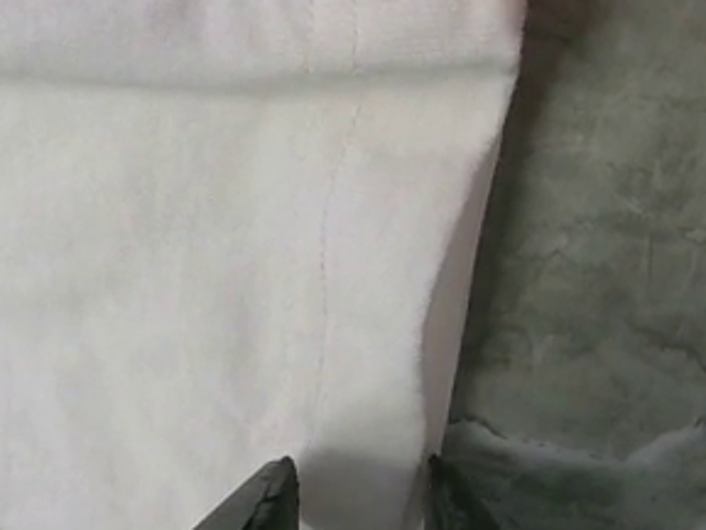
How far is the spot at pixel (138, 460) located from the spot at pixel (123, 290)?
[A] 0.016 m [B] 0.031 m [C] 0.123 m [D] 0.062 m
[B]
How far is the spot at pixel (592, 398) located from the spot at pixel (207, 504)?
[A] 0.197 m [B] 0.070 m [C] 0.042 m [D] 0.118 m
[B]
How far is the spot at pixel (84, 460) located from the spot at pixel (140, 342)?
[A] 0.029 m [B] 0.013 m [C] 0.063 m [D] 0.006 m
[A]
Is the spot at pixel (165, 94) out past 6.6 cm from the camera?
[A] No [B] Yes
[B]
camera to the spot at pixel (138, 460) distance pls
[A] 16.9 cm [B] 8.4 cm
[A]
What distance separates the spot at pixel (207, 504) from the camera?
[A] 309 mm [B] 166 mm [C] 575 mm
[B]
